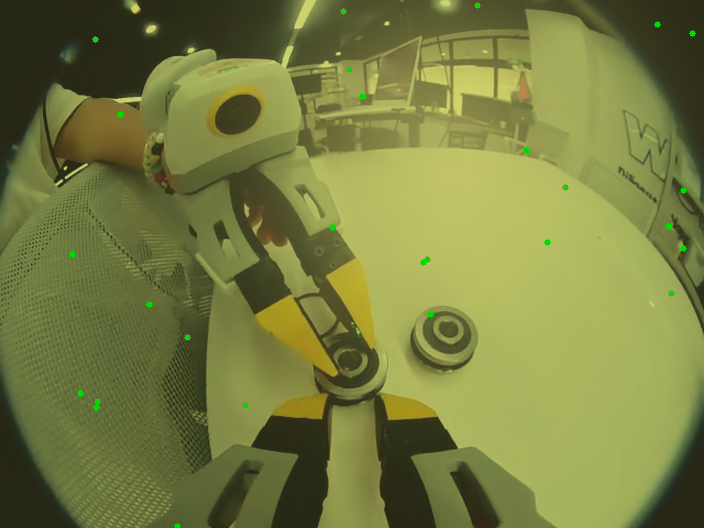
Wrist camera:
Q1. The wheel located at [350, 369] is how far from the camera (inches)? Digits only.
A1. 4.8

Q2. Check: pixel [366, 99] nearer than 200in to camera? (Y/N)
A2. Y

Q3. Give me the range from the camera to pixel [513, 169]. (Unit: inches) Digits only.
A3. 18.0

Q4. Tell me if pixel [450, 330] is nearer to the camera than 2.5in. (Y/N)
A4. N

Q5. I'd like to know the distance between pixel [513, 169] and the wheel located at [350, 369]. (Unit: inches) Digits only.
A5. 25.1

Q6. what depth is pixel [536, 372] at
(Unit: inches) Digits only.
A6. 4.7

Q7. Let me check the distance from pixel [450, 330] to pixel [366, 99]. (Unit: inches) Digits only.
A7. 179.0

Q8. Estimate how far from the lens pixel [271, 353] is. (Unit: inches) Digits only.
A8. 5.8

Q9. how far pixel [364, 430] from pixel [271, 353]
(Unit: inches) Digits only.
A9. 3.2

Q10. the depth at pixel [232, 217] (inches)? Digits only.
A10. 4.2

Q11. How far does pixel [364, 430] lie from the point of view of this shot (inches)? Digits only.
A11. 4.3

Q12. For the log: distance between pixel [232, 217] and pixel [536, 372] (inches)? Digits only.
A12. 8.6

